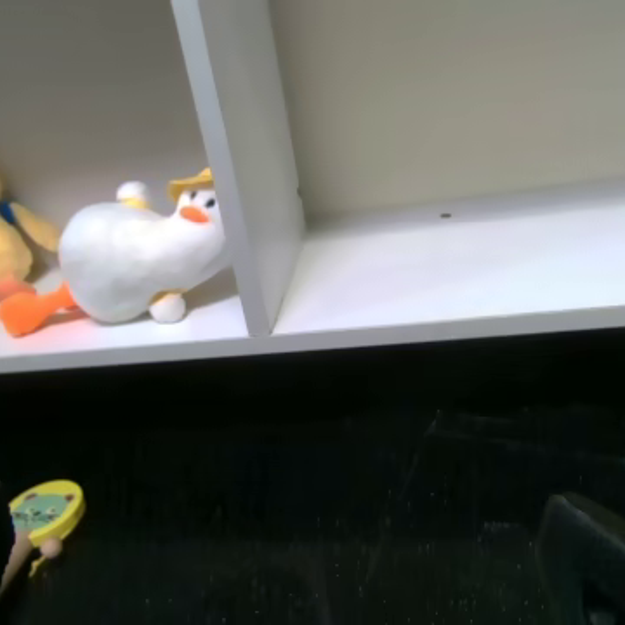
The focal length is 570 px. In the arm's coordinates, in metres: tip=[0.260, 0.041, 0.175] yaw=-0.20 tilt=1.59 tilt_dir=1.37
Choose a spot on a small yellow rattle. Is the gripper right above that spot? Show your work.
Small yellow rattle: at (42, 516)
Going straight down, the gripper lands: below the image
Error right in the image ≈ -0.179 m
Error up in the image ≈ 0.166 m
Image right, in the arm's axes = (cos(yaw), sin(yaw)) = (cos(-0.20), sin(-0.20)) = (0.980, -0.199)
Image up, in the arm's axes = (-sin(yaw), cos(yaw)) = (0.199, 0.980)
Move = error right × image right + error up × image up = -0.179 × (0.980, -0.199) + 0.166 × (0.199, 0.980) = (-0.142, 0.198) m
Target = tip + move = (0.260, 0.041) + (-0.142, 0.198) = (0.118, 0.239) m
Distance to move = √((-0.142)² + 0.198²) = 0.244 m
Lined up (within 0.02 m)? 0.244 ≥ 0.02, so no
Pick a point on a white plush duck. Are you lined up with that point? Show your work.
White plush duck: at (138, 257)
Going straight down, the gripper lands: below the image
Error right in the image ≈ -0.100 m
Error up in the image ≈ 0.243 m
Image right, in the arm's axes = (cos(yaw), sin(yaw)) = (cos(-0.20), sin(-0.20)) = (0.980, -0.199)
Image up, in the arm's axes = (-sin(yaw), cos(yaw)) = (0.199, 0.980)
Move = error right × image right + error up × image up = -0.100 × (0.980, -0.199) + 0.243 × (0.199, 0.980) = (-0.050, 0.258) m
Target = tip + move = (0.260, 0.041) + (-0.050, 0.258) = (0.210, 0.299) m
Distance to move = √((-0.050)² + 0.258²) = 0.263 m
Lined up (within 0.02 m)? 0.263 ≥ 0.02, so no
